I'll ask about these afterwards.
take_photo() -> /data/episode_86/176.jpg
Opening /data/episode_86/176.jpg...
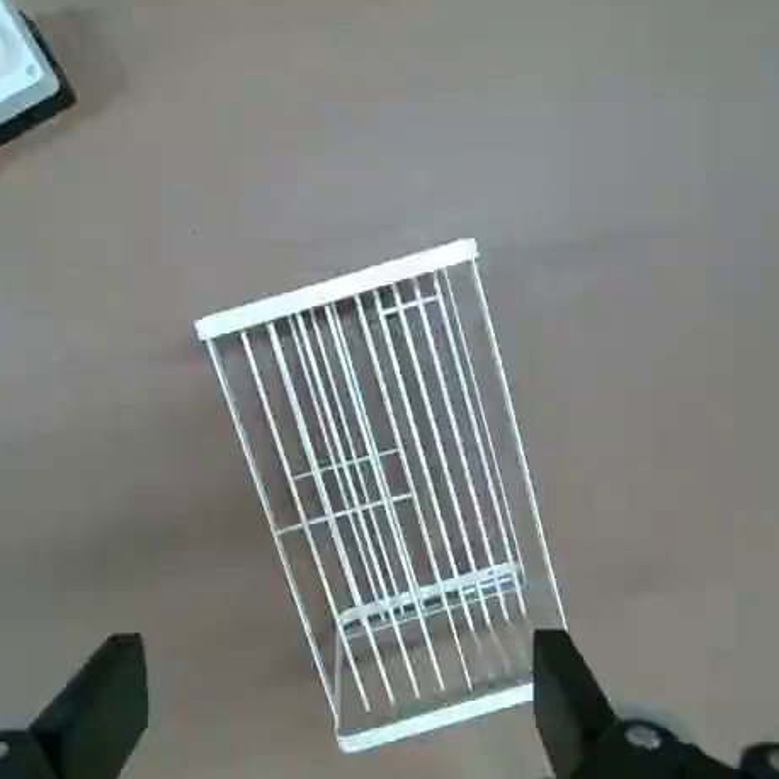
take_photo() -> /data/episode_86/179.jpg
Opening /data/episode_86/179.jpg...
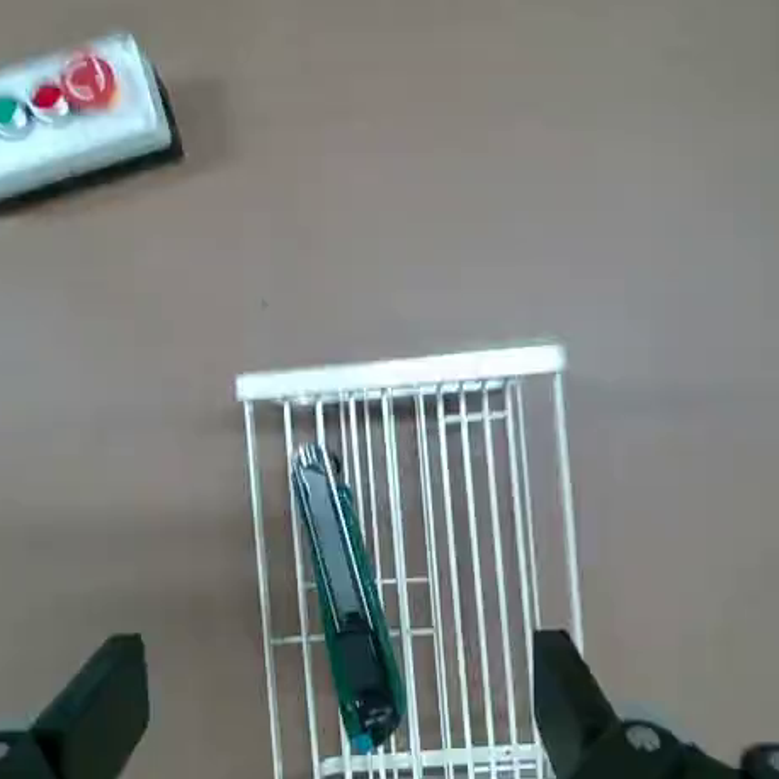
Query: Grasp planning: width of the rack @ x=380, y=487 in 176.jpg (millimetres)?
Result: Approx. 242mm
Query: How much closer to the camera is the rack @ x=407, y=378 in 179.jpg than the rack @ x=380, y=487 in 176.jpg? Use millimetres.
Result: 241mm
